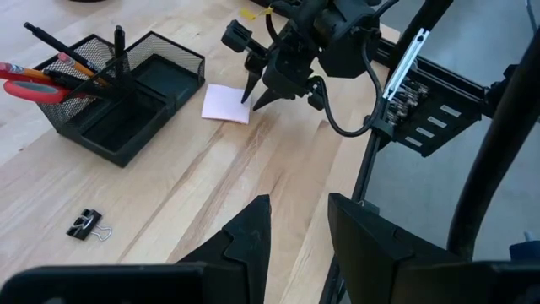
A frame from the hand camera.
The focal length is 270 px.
Prompt: Please tell me the depth of the spot at (461, 179) as seen from the camera. Measure in inches. Roughly is fine.
Response: 64 inches.

Prompt: Guess how far the spot at (364, 271) is from the lens. Measure in inches. Roughly is fine.
Response: 3 inches.

Prompt: The spot at (74, 203) vs the spot at (197, 49), which is nearer the lens?
Response: The spot at (74, 203).

